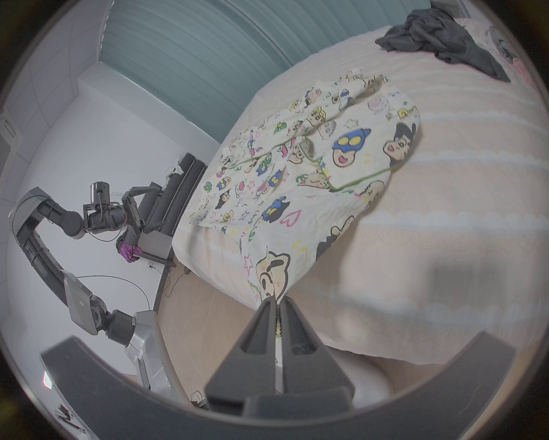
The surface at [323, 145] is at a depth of 8.4 inches.
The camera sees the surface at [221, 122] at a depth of 72.2 inches.
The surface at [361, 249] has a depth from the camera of 5.0 inches.
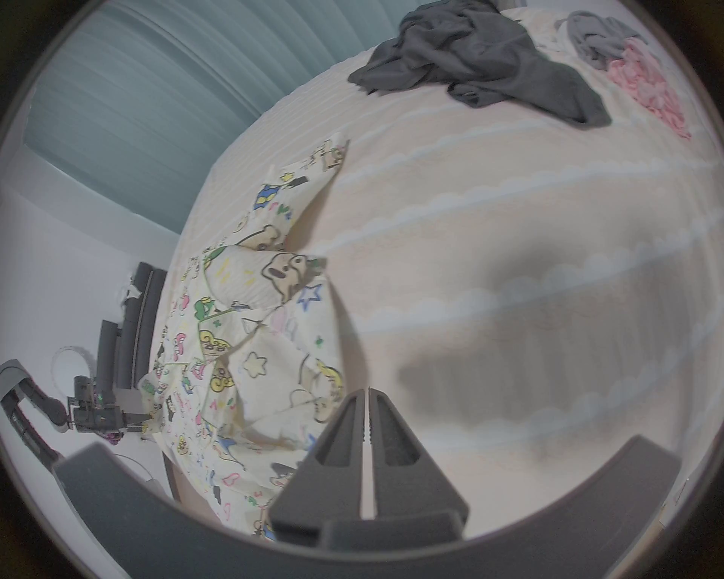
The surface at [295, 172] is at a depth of 9.6 inches.
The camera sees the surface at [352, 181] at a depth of 7.5 inches.
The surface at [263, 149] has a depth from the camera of 16.4 inches.
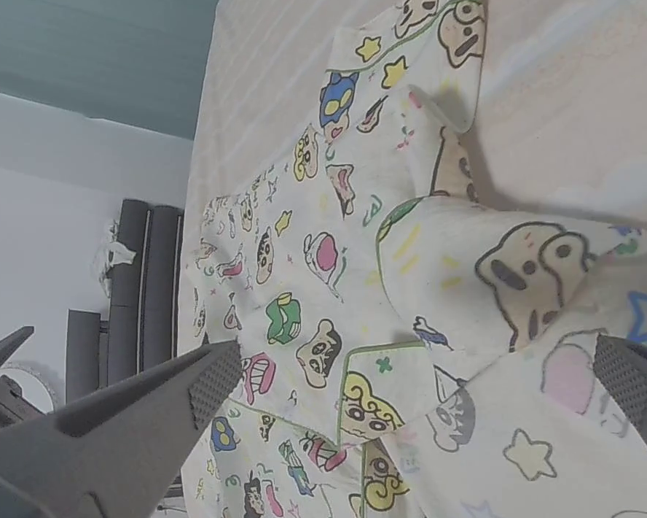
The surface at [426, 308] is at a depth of 5.8 inches.
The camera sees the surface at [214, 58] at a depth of 34.1 inches.
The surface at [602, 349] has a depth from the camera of 3.3 inches.
